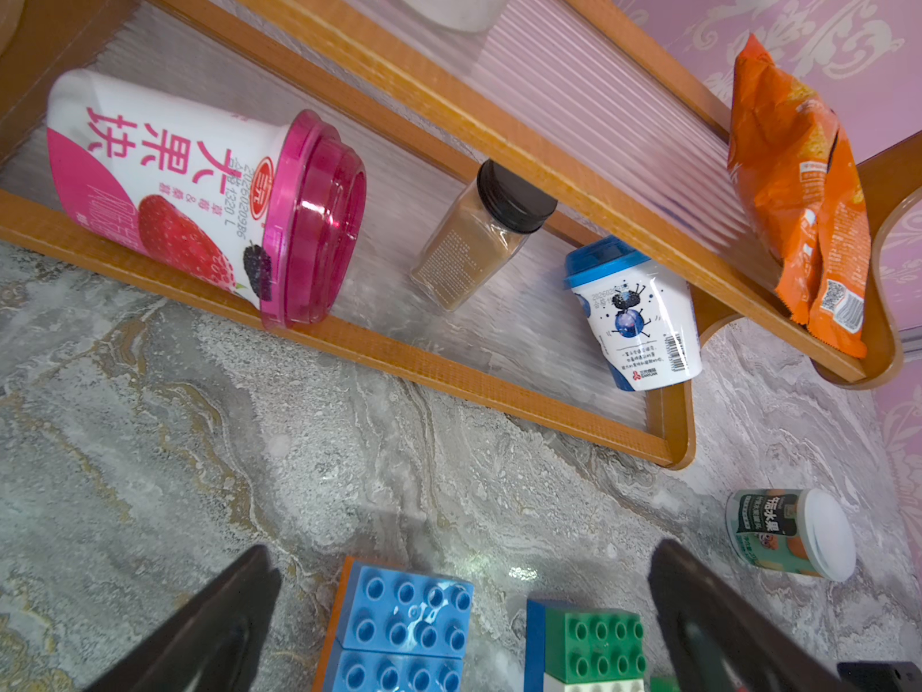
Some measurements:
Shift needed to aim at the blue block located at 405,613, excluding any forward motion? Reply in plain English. Move 29 mm to the left and 110 mm down.
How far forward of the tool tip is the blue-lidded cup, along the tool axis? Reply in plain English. Approx. 207 mm.
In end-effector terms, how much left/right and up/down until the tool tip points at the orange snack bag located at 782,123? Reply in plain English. 167 mm to the right and 91 mm up should do it.
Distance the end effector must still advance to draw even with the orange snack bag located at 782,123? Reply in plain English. 168 mm ahead.
